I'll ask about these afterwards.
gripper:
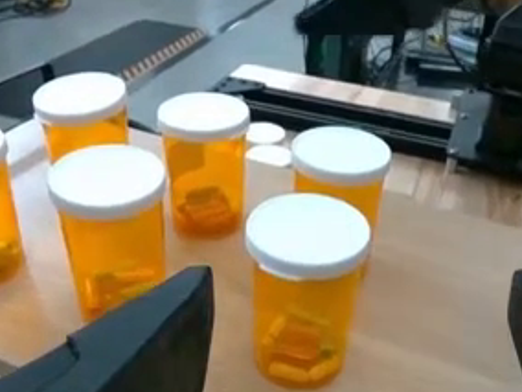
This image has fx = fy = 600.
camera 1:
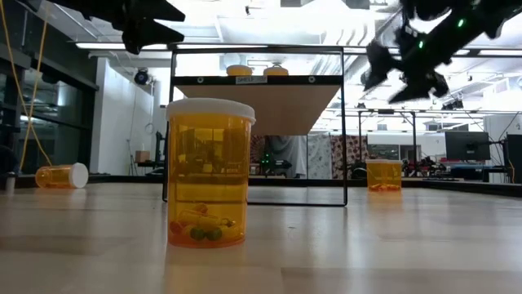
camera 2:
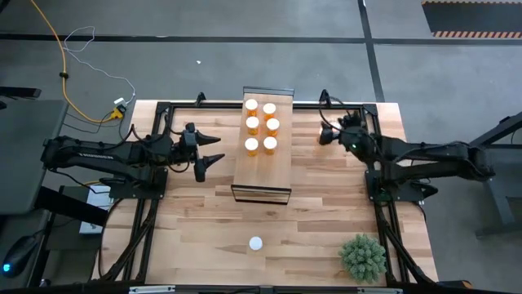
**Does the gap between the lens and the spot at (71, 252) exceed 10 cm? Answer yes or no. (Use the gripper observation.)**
Yes

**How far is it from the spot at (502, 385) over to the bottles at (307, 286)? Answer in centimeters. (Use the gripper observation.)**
10

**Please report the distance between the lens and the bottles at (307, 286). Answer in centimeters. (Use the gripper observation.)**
20

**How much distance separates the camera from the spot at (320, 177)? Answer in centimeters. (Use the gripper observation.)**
26

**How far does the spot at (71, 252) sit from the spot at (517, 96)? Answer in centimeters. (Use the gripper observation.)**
54

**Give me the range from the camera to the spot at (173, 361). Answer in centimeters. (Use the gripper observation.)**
9

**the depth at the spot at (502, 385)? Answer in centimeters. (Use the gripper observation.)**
24

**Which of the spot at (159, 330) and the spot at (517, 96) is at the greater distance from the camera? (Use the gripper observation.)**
spot at (517, 96)

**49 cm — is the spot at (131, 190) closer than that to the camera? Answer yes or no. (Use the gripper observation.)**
Yes

